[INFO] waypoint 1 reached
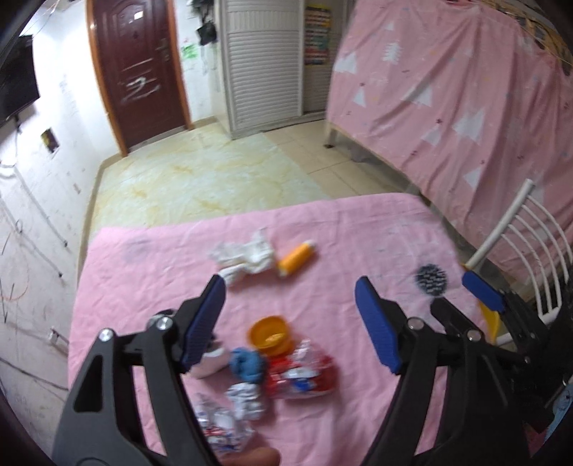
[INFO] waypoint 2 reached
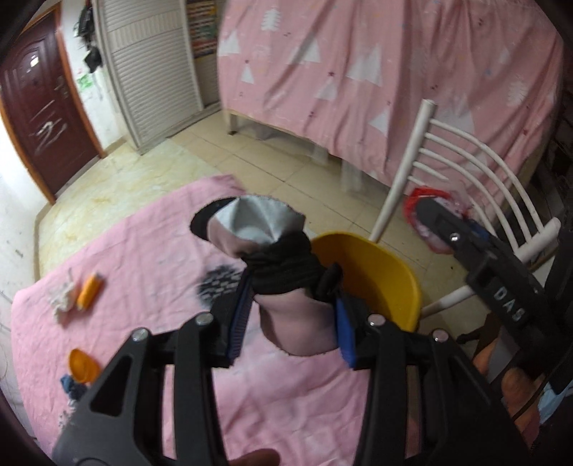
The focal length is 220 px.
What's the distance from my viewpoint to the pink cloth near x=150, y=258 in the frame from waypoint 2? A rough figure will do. 22 cm.
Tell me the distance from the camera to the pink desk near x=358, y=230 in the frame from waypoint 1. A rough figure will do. 30 cm.
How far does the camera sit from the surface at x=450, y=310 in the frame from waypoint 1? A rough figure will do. 12 cm.
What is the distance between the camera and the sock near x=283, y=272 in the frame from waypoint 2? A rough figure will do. 9 cm.
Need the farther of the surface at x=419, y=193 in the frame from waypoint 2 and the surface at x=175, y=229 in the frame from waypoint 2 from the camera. The surface at x=175, y=229 in the frame from waypoint 2.
